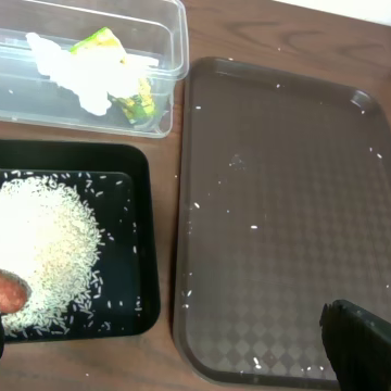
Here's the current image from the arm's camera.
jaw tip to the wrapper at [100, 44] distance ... 39.2 centimeters
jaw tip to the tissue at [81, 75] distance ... 29.9 centimeters
